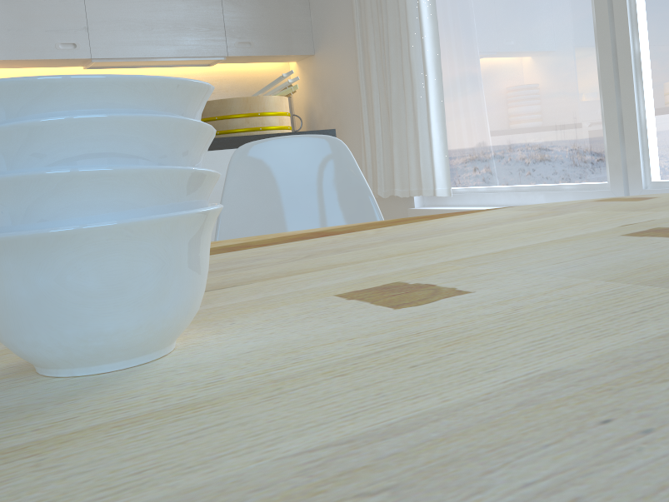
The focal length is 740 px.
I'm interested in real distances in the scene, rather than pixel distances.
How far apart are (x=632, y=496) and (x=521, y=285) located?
1.07ft

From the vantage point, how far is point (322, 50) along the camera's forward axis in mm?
4637

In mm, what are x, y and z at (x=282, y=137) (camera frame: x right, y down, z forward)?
(-117, -254, 1641)

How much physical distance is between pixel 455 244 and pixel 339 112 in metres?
3.87

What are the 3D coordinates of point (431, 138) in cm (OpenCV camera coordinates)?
(48, -56, 362)

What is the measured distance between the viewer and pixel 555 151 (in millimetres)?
3168

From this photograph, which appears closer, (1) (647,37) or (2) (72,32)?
(1) (647,37)

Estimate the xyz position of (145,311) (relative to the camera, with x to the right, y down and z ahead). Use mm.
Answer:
(-99, 31, 394)

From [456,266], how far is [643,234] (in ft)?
0.69

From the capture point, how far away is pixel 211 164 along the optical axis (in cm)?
236

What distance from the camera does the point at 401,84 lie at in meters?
3.77

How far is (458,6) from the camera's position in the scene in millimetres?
3565

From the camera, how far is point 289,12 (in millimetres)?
4625

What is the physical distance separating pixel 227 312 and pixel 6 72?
424 centimetres

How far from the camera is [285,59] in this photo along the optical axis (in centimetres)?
481

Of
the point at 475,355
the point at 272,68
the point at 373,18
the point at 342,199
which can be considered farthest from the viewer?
the point at 272,68

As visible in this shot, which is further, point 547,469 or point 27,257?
point 27,257

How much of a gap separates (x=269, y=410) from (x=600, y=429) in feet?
0.43

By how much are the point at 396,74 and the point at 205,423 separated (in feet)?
11.9

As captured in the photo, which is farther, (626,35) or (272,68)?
(272,68)

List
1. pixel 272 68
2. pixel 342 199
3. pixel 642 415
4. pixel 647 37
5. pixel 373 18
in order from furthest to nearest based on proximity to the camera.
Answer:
pixel 272 68
pixel 373 18
pixel 647 37
pixel 342 199
pixel 642 415

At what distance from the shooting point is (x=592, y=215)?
94 centimetres

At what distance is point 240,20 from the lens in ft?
14.7
